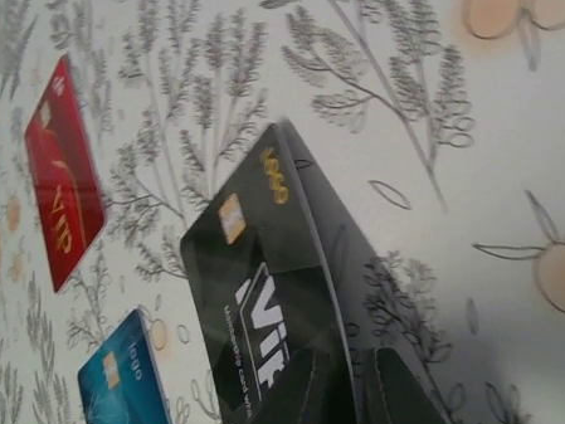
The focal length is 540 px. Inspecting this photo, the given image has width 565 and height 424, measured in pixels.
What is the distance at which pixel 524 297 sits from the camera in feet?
0.277

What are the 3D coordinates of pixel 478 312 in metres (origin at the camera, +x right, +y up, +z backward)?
(0.034, -0.017, -0.090)

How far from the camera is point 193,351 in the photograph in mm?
155

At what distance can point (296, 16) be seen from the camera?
0.418 feet

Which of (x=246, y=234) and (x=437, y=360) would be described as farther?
(x=246, y=234)

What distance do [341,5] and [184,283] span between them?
0.290ft

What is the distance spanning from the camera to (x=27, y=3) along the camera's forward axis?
276 millimetres

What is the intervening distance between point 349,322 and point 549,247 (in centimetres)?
4.5

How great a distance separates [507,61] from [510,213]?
26 mm

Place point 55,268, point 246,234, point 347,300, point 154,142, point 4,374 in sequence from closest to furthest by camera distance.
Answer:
1. point 347,300
2. point 246,234
3. point 154,142
4. point 55,268
5. point 4,374

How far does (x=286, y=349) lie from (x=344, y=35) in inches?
2.75

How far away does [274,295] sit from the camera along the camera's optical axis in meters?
0.125

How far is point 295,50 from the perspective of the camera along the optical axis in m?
0.127

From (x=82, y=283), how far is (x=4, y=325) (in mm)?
92

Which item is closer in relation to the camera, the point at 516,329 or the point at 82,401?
the point at 516,329

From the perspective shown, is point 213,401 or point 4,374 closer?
point 213,401

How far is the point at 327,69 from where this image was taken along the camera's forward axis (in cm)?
11.9

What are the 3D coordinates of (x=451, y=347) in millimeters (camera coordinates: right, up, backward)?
(30, -24, -94)

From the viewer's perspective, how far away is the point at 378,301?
10.7 cm

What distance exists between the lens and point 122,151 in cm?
19.3

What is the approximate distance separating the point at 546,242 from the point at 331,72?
6.0cm

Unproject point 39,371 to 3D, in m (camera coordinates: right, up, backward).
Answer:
(-0.101, -0.067, -0.242)

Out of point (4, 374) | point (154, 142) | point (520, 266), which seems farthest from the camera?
point (4, 374)
